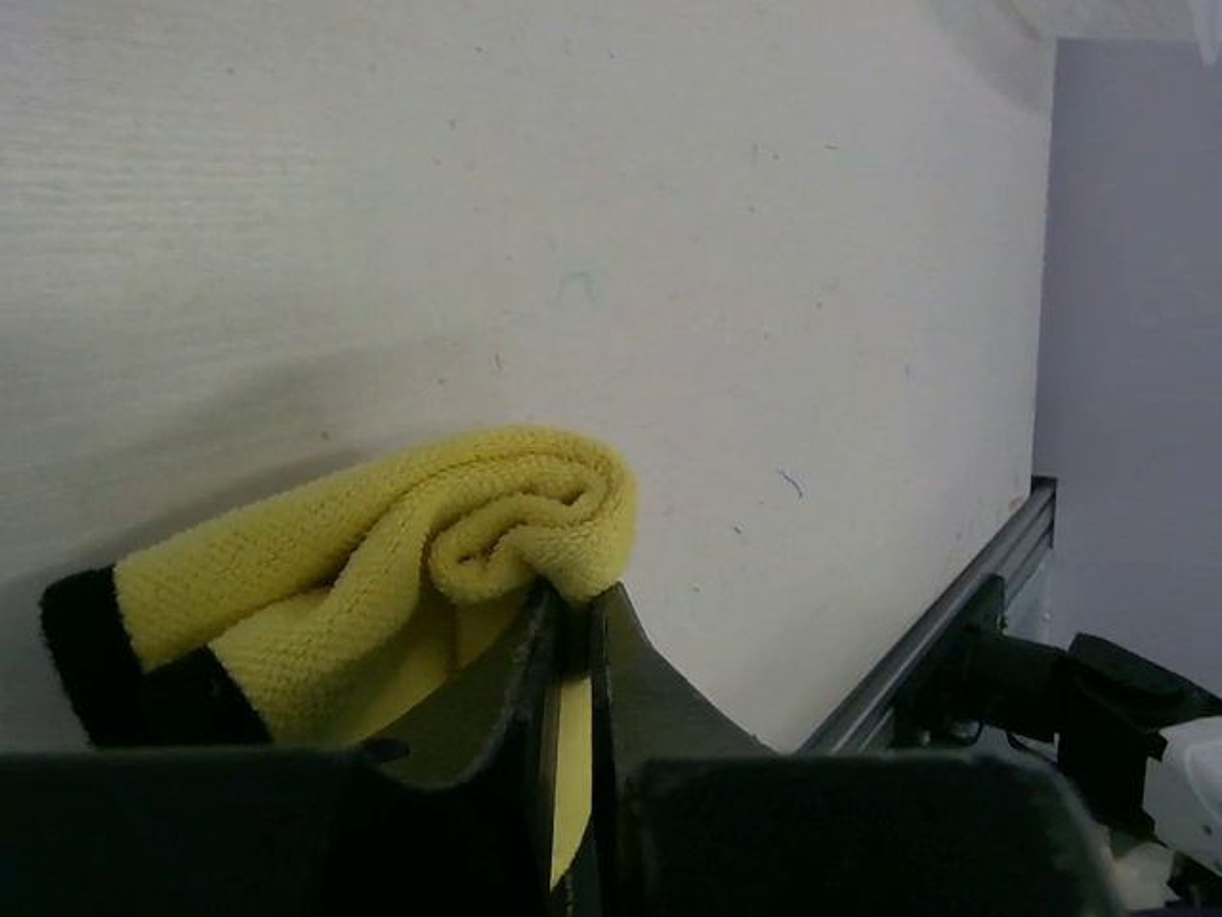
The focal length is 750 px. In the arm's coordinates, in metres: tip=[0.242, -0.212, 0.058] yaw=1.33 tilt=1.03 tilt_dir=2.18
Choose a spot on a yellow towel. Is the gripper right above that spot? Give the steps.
Yellow towel: at (298, 619)
Going straight down, the gripper lands at: (428, 542)
Gap right in the image ≈ -0.050 m
Gap up in the image ≈ 0.003 m
Image right, in the arm's axes = (cos(yaw), sin(yaw)) = (cos(1.33), sin(1.33)) = (0.238, 0.971)
Image up, in the arm's axes = (-sin(yaw), cos(yaw)) = (-0.971, 0.238)
Move = gap right × image right + gap up × image up = -0.050 × (0.238, 0.971) + 0.003 × (-0.971, 0.238) = (-0.015, -0.048) m
Target = tip + move = (0.242, -0.212) + (-0.015, -0.048) = (0.227, -0.260) m
Distance to move = √((-0.015)² + (-0.048)²) = 0.050 m
Lined up (within 0.02 m)? 0.050 ≥ 0.02, so no
